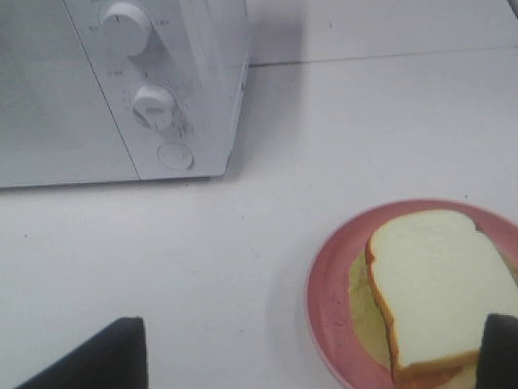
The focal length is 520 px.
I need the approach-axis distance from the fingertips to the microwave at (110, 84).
0.388 m.
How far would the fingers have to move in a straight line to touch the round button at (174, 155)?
0.446 m.
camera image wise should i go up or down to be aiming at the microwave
Up.
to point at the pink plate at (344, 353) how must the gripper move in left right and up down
Right: 0.030 m; down: 0.172 m.
